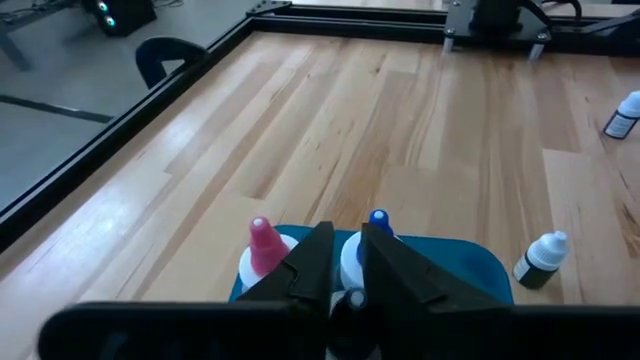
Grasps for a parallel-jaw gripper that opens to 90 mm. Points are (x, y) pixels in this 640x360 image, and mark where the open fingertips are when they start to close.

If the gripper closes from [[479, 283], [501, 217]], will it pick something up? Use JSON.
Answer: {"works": false, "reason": "misses"}

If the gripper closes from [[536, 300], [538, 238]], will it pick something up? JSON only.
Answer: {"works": true}

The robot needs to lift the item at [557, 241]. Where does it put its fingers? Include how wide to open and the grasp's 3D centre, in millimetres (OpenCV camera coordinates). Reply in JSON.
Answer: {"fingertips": [[526, 238], [535, 295]], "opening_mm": 41, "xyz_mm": [133, 52, 204]}

